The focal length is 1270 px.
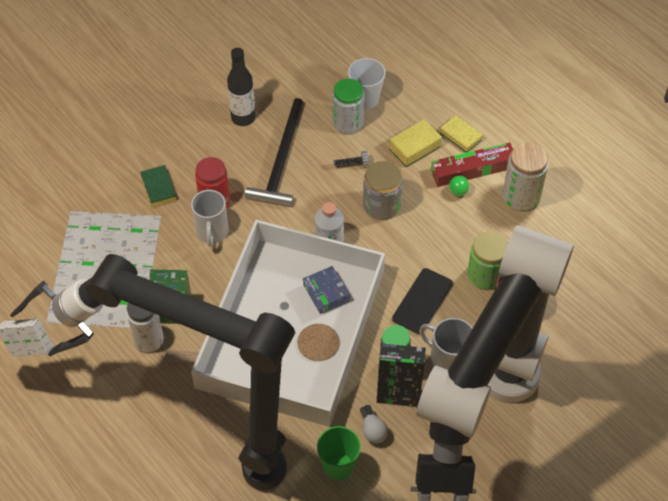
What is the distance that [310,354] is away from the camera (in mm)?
2729

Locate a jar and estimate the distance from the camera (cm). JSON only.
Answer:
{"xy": [382, 189], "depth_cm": 283.5}

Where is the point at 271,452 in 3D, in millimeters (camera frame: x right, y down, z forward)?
(-121, 393, 2473)

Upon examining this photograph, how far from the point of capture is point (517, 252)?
2.263 m

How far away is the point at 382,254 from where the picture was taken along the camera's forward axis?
2788mm

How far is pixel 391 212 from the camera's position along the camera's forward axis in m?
2.909

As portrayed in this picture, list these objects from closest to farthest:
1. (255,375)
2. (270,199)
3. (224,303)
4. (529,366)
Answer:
(255,375) < (529,366) < (224,303) < (270,199)

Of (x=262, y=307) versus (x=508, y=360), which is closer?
(x=508, y=360)

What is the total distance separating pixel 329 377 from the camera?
8.870ft

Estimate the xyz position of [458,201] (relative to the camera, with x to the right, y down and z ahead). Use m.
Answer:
(0.290, -0.113, 2.958)

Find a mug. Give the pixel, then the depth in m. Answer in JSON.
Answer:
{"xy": [446, 341], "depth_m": 2.738}

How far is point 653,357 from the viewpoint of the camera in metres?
2.733

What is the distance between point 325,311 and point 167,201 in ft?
1.535

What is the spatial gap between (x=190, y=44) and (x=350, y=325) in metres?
0.910

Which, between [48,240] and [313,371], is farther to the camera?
[48,240]

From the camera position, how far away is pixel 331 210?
2.784 m

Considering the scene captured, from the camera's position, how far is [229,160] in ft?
9.915

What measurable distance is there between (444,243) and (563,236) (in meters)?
0.272

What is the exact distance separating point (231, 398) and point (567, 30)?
4.341ft
